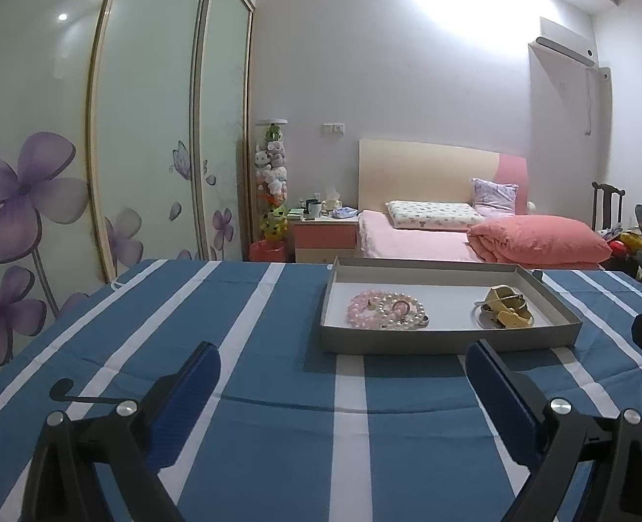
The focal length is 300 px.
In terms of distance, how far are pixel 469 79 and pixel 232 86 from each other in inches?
72.70

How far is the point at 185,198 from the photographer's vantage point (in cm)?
141.9

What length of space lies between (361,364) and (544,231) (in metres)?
1.311

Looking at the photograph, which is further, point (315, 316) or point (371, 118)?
point (371, 118)

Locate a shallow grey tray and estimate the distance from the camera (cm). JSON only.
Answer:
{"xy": [448, 341], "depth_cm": 28.1}

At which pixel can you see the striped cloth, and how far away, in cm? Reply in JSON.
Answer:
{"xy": [267, 427], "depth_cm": 21.4}

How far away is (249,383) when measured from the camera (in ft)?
0.861

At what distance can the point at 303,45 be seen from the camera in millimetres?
1928

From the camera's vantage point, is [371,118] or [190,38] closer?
[190,38]

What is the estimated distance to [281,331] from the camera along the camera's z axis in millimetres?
346

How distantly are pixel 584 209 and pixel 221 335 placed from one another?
333.1 centimetres

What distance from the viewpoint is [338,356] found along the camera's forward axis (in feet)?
0.988

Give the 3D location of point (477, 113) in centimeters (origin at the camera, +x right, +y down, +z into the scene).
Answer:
(126.0, -121.4, 199.3)

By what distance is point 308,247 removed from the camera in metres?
2.121

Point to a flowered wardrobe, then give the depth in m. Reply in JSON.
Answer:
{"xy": [102, 163], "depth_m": 0.766}

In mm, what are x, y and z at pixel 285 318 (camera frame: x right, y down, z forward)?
(-45, 72, 374)

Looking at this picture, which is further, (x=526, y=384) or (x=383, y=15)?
(x=383, y=15)

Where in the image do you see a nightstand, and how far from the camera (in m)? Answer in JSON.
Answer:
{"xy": [326, 239], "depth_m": 2.086}

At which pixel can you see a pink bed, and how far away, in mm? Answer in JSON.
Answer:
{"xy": [482, 236], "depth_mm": 1433}

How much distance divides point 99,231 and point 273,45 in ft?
6.701

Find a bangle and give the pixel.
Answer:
[504, 313]

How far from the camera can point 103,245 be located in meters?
0.770

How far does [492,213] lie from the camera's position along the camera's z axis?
193.6cm
